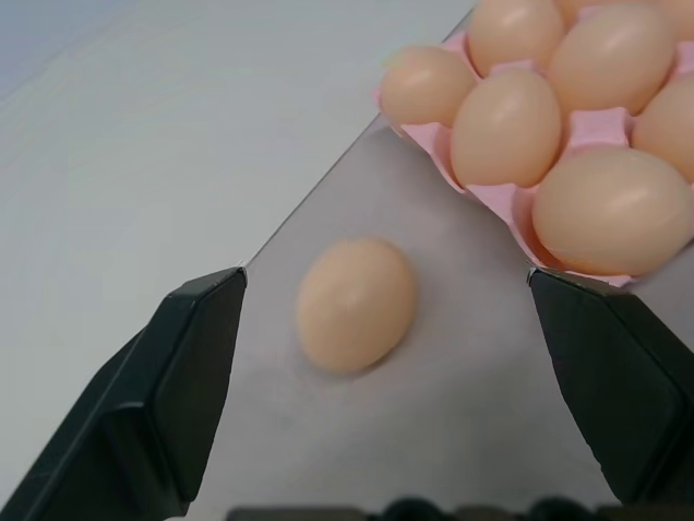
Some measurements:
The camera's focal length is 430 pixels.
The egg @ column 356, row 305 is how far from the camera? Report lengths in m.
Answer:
0.134
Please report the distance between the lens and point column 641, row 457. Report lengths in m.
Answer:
0.065
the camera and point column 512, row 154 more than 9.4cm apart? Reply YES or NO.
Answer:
YES
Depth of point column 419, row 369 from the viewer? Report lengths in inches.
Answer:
5.8
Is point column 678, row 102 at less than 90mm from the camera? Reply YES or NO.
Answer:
NO
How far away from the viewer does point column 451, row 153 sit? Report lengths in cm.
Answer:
16.2
